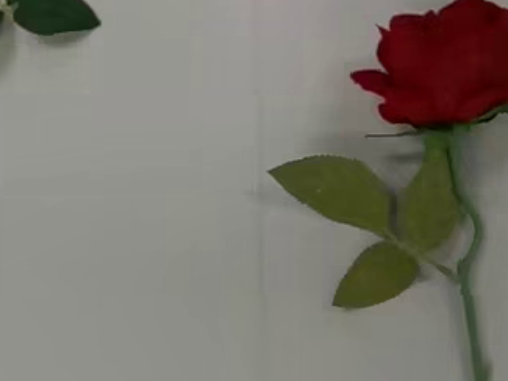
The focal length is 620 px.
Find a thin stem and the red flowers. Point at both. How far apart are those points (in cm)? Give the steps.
Thin stem: pixel (475, 352), depth ≈ 33.6 cm
Red flowers: pixel (447, 63), depth ≈ 30.2 cm
Difference across the image ≈ 15.5 cm
Depth difference = 33.6 - 30.2 = 3.4 cm
Distance = sqrt(difference across the image^2 + depth difference^2) = sqrt(15.5^2 + 3.4^2) = 15.9 cm
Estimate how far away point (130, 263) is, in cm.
44.2
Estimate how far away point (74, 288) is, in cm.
46.2
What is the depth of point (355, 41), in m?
0.380
